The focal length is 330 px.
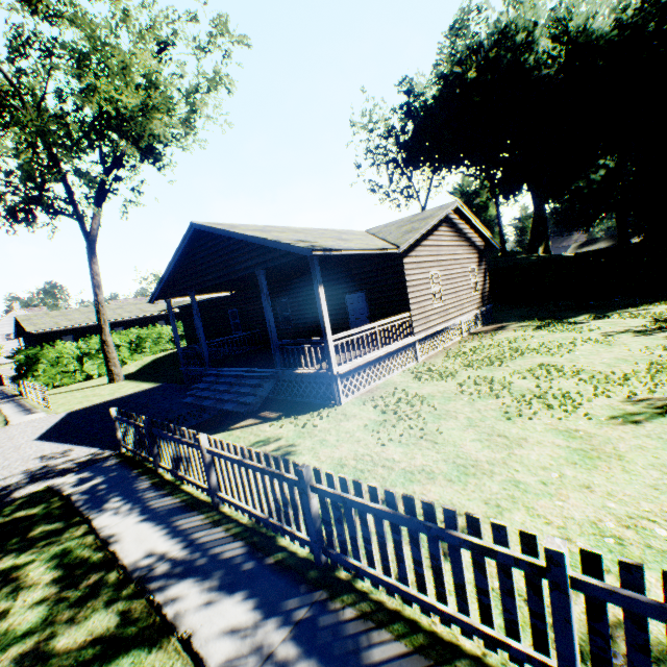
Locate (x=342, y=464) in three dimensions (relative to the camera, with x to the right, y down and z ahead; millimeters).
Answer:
(171, 2526, 6441)

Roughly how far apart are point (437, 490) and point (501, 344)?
1058 cm

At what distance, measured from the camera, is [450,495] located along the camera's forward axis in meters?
4.96

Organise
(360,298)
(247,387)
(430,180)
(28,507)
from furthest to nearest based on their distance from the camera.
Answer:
(430,180)
(360,298)
(247,387)
(28,507)

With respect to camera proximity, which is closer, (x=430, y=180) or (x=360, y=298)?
(x=360, y=298)

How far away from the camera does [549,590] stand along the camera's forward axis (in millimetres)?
2281

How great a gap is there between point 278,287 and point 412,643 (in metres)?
16.5

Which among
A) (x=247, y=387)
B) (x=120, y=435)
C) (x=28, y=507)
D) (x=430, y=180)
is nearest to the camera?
(x=28, y=507)

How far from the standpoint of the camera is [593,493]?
14.7 ft

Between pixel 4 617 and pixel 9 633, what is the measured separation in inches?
14.8

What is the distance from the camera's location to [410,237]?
12.6 m

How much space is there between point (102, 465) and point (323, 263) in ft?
29.3

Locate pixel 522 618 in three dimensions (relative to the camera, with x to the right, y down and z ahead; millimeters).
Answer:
(1737, 2617, 3062)

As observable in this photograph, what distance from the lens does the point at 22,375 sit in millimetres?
24109

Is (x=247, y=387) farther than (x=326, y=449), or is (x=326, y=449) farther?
(x=247, y=387)

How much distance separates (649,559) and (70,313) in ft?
165

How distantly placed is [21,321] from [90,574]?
43.7 m

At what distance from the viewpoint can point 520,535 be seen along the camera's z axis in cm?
243

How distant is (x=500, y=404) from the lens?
312 inches

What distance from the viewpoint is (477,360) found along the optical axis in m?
12.2

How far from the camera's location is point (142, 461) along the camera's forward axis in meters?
8.07

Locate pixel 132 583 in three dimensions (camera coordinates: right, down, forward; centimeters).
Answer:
(-253, 314, 420)

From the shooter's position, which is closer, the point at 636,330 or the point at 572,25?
the point at 636,330
